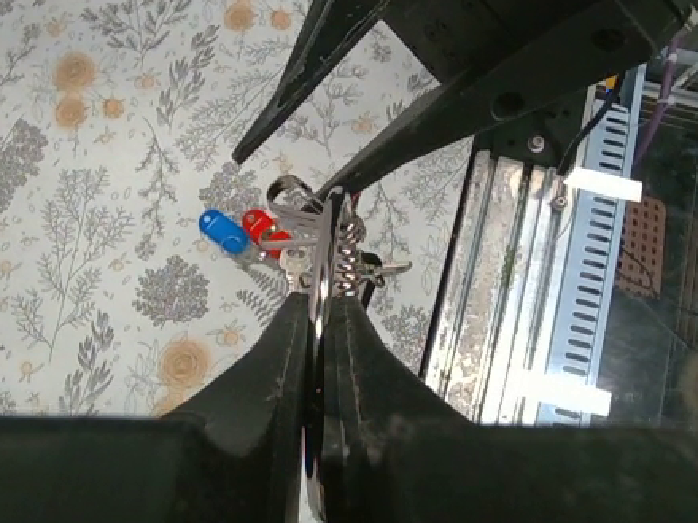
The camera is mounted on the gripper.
Operator: Is the blue key at x=223, y=231 nearer the camera than pixel x=538, y=511, or is it the reverse? Tell me briefly.
Robot: That would be pixel x=538, y=511.
Operator: Determine whether pixel x=433, y=371 or pixel x=193, y=409 is closer to the camera. Tell me briefly.
Robot: Pixel x=193, y=409 is the nearer one.
Operator: What is the depth value of pixel x=86, y=259? Tell me briefly.
Robot: About 51.3 centimetres.
Operator: what is distance of pixel x=220, y=26 to the camera
Tell me briefly.
Robot: Around 56.2 centimetres.
Operator: Depth reading at pixel x=156, y=37? Tell me briefly.
Robot: 56.0 centimetres from the camera.
Operator: What depth does the camera see pixel x=94, y=283 at? Tell me briefly.
Robot: Roughly 50.8 centimetres.
